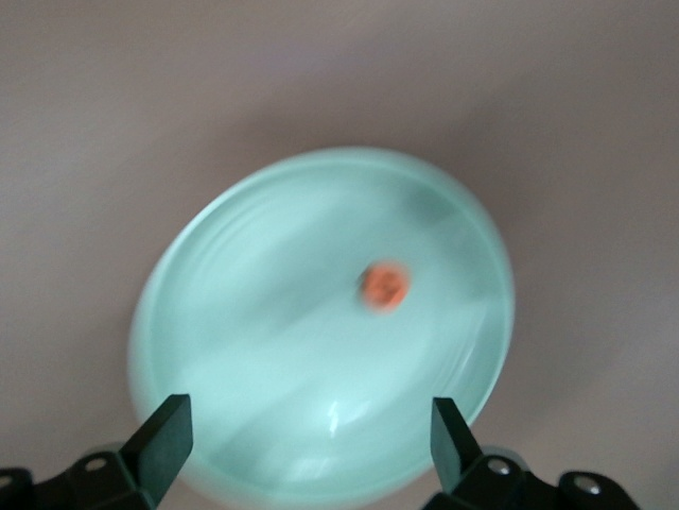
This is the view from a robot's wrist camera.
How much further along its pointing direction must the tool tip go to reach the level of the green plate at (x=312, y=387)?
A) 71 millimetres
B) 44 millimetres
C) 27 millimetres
A
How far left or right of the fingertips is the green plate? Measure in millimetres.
6 millimetres left
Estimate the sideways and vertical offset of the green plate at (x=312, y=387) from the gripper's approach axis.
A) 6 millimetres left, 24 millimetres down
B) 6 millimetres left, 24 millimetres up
A
